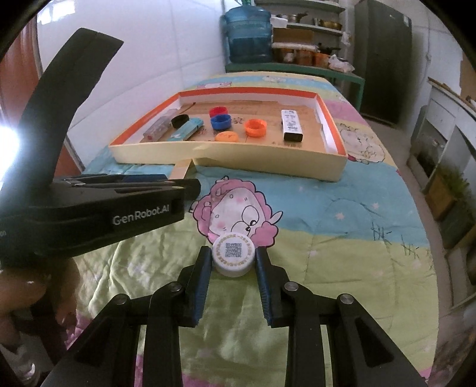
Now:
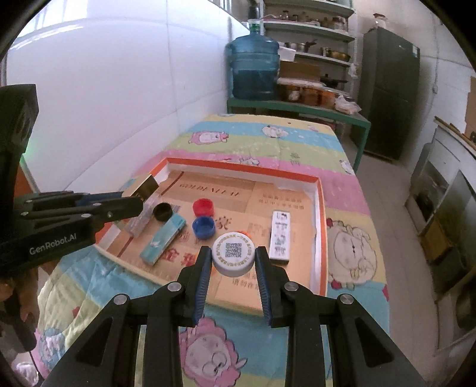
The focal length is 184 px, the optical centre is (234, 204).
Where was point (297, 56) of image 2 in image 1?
[289, 26]
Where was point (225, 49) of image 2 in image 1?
[220, 20]
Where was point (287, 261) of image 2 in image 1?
[301, 136]
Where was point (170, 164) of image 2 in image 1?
[182, 98]
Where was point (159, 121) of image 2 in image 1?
[167, 74]
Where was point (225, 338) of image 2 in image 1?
[254, 192]
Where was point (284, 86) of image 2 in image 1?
[278, 50]
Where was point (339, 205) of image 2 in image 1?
[339, 117]
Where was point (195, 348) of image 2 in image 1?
[220, 208]
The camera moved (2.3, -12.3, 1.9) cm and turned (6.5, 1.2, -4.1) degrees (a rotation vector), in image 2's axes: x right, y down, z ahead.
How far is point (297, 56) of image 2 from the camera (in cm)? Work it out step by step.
Same point in image 1: (289, 26)
Lens distortion: too large to triangulate
Depth by eye ≈ 142.6 cm
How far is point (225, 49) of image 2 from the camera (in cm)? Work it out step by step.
Same point in image 1: (220, 20)
Lens distortion: too large to triangulate
Depth by eye ≈ 70.6 cm
